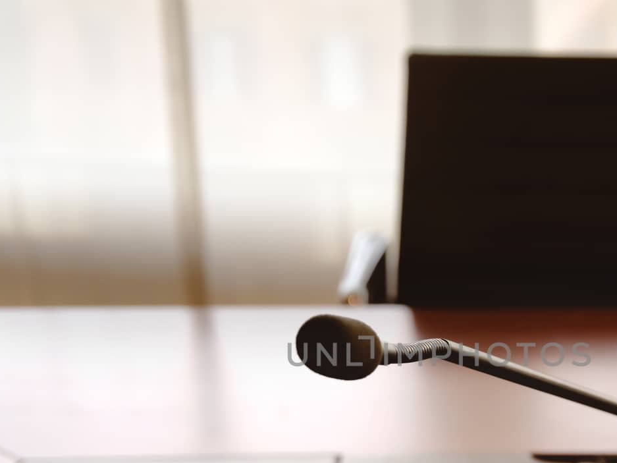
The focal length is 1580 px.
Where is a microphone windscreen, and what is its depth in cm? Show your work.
Location: (339, 347)
Edges: (297, 336), (381, 357)
Size in the image = √((381 - 297)² + (357 - 336)²) = 87 px
True size ≈ 4.1 cm
Distance from the camera = focal length · true size / size in the image = 1580 · 4.1 / 87 = 74.5 cm
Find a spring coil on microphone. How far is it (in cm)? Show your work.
Location: (415, 351)
Edges: (382, 356), (450, 347)
Size in the image = √((450 - 382)² + (356 - 347)²) = 69 px
True size ≈ 3.4 cm
Distance from the camera = focal length · true size / size in the image = 1580 · 3.4 / 69 = 77.9 cm
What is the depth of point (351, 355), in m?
0.750
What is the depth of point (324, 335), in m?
0.749
